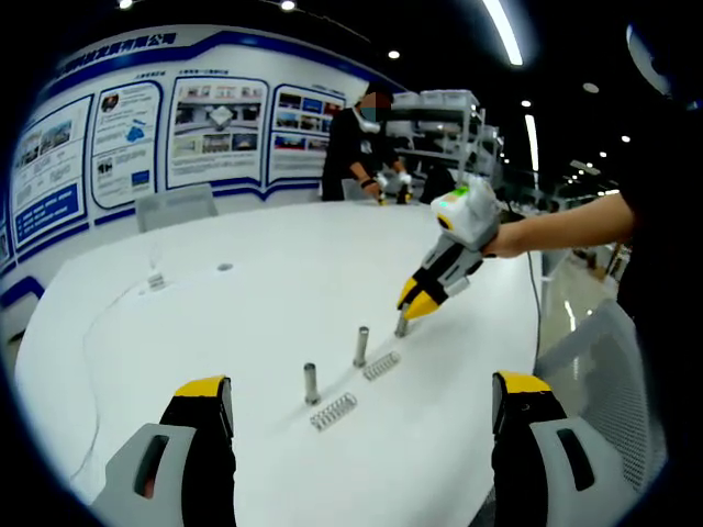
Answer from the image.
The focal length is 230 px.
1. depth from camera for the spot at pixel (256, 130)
1783 mm
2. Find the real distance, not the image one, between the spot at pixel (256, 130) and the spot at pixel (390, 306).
2216 mm
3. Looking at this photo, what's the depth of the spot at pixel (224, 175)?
1763 mm
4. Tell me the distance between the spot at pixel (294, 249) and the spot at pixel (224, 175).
1765 mm
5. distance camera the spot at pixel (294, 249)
612 mm
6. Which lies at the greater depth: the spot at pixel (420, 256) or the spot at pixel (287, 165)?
The spot at pixel (287, 165)
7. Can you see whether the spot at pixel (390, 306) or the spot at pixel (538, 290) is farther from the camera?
The spot at pixel (538, 290)
